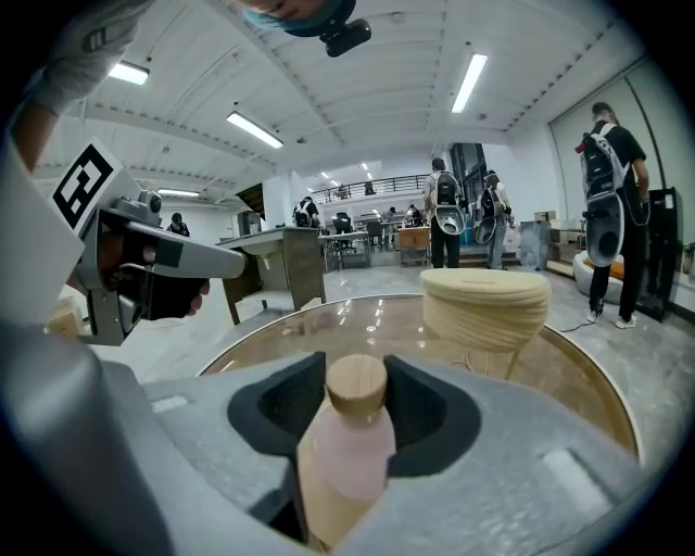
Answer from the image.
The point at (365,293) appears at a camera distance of 208.9 centimeters.
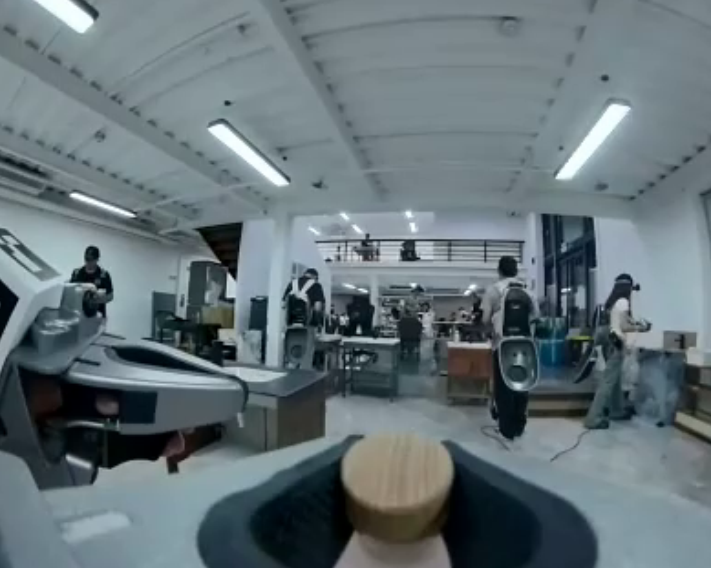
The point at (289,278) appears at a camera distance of 468.1 centimeters.
